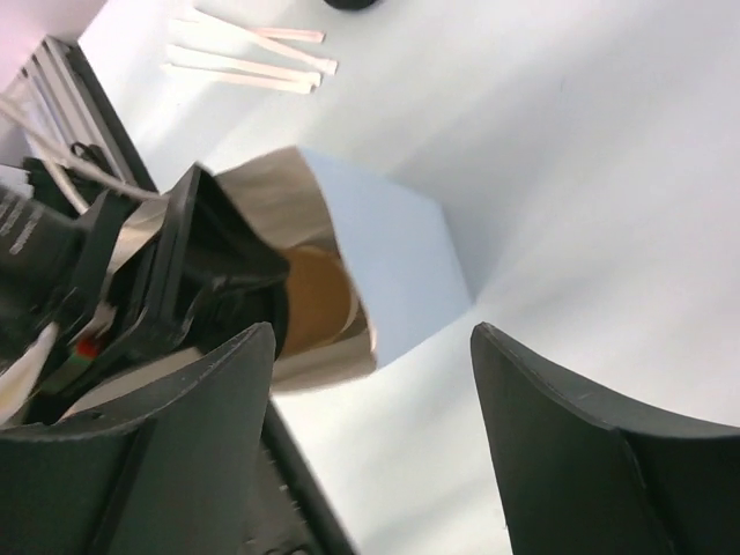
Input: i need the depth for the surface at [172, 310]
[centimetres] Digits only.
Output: 15.8
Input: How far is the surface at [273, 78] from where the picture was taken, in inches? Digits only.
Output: 21.4
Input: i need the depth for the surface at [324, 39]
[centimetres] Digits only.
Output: 51.9
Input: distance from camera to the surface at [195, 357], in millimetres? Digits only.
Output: 275
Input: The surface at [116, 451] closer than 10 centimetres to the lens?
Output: Yes
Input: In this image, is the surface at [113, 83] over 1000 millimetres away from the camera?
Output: No
